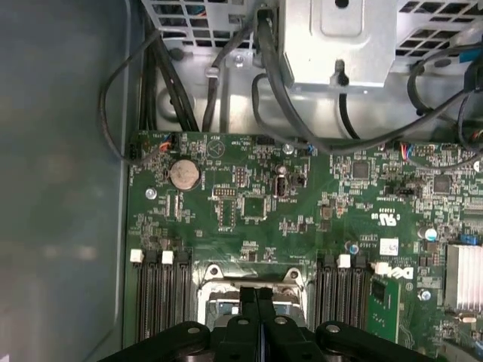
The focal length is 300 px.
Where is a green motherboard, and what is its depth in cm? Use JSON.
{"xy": [364, 222], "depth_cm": 20.9}
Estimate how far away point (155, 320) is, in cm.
20.7
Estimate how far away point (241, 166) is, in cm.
20.9
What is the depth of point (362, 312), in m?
0.204
